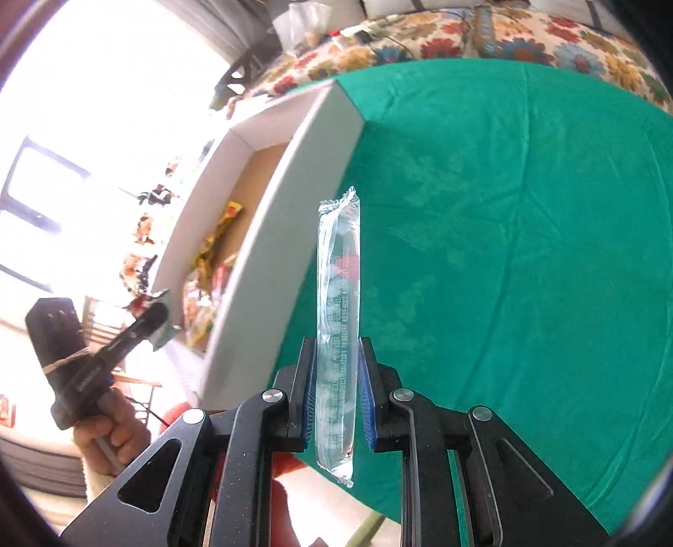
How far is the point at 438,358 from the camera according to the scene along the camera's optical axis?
227 millimetres

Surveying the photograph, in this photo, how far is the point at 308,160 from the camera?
0.306 m

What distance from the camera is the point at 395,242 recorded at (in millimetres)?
292

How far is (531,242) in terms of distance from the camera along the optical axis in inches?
8.10

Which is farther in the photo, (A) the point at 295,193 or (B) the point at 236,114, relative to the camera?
(B) the point at 236,114

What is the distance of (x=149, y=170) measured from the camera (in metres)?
2.345

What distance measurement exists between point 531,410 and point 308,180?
0.359 m

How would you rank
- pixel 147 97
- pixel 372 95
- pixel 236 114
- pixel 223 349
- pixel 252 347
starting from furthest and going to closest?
pixel 147 97 → pixel 236 114 → pixel 372 95 → pixel 252 347 → pixel 223 349

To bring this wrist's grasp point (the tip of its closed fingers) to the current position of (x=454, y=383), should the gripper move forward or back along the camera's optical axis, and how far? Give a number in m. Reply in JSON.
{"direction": "forward", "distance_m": 0.081}

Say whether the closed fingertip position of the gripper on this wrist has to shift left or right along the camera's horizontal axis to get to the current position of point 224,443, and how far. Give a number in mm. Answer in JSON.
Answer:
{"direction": "left", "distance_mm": 34}

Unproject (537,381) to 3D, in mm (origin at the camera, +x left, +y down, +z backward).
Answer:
(-185, 93, -166)

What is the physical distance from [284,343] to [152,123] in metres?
3.352

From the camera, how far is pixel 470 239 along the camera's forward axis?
244 mm

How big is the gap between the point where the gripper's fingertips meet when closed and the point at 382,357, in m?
0.146

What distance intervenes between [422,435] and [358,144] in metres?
0.411

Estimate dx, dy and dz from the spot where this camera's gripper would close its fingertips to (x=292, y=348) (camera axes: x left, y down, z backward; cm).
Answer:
(5.3, 5.3, -19.3)

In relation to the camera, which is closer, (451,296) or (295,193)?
(451,296)

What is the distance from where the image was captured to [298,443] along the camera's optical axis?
0.065 meters

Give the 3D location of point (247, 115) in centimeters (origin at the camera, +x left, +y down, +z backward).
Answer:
(17.8, -34.0, -44.4)

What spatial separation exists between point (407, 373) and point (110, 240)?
3.345 meters

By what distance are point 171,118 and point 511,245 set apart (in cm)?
334.6

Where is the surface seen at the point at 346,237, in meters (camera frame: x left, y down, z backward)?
(-0.007, -0.019, -0.122)

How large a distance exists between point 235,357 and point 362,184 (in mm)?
279

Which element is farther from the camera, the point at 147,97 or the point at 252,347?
the point at 147,97

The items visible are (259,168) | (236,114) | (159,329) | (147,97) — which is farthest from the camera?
(147,97)

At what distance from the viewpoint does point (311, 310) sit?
0.325m

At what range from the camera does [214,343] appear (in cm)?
25.1
